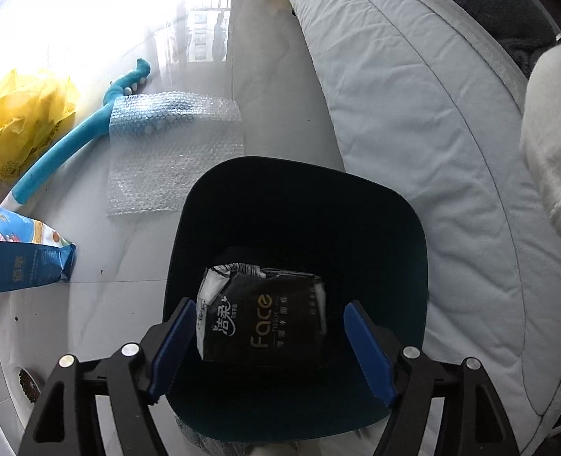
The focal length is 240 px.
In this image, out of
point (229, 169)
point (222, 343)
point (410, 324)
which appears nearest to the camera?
point (222, 343)

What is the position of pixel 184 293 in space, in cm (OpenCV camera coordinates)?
(-6.6, 4.5, 15.3)

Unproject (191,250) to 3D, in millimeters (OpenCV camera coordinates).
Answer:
(-64, 16, 164)

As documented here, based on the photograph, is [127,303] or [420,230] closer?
[420,230]

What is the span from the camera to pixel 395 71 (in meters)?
0.200

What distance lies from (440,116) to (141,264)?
1.590ft

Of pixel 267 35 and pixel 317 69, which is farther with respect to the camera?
pixel 267 35

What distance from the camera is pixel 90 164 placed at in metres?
0.390

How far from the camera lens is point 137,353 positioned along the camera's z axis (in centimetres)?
6.2

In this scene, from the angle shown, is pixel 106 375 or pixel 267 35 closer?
pixel 106 375

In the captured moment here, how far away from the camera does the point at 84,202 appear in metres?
0.372

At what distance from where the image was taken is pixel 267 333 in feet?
0.356

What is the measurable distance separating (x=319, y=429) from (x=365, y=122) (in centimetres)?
32.6

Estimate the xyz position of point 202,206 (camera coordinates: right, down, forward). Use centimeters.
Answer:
(-5.7, -1.6, 16.9)

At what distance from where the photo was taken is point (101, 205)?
1.255 ft

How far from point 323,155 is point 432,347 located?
46.1cm

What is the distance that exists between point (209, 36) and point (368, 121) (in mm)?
669

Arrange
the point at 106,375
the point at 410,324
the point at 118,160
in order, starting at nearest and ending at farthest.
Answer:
the point at 106,375, the point at 410,324, the point at 118,160

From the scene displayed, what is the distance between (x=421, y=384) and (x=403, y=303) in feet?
0.607

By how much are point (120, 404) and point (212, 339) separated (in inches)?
2.48

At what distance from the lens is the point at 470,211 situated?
151 mm

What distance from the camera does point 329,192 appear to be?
0.201 metres

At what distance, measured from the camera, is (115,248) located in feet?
1.230
